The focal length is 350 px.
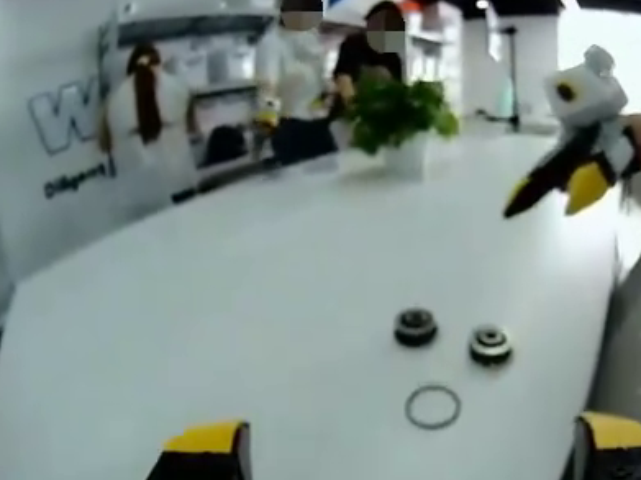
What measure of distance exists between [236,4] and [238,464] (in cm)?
281.3

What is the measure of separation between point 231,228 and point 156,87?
1.05 m

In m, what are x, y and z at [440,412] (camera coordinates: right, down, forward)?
(0.089, 0.136, 0.238)

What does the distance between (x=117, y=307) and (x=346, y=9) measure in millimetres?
3860

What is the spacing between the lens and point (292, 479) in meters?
0.21

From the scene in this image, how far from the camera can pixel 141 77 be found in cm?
130.8

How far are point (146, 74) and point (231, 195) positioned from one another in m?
0.84

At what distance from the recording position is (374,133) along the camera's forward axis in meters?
0.95

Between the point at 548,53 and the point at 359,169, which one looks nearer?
the point at 359,169

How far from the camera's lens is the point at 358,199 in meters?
0.82

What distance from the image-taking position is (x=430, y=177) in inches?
36.64

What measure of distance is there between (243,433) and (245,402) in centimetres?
21.3

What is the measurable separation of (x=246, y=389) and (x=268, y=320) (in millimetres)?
113

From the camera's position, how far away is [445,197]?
0.74 meters

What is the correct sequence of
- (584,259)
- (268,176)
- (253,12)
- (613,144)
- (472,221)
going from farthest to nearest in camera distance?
(253,12) → (268,176) → (472,221) → (584,259) → (613,144)

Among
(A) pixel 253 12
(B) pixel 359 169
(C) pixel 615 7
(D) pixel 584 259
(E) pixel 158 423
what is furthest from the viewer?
(C) pixel 615 7

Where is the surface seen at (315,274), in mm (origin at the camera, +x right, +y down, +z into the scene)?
(-7, 49, 497)

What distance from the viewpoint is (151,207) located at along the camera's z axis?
1244 mm

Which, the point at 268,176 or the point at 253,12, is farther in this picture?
the point at 253,12

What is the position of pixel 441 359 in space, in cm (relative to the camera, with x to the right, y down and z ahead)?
(10.8, 11.1, 29.3)

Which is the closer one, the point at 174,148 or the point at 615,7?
the point at 174,148

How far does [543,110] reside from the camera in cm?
421.7

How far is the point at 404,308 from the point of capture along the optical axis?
0.38m
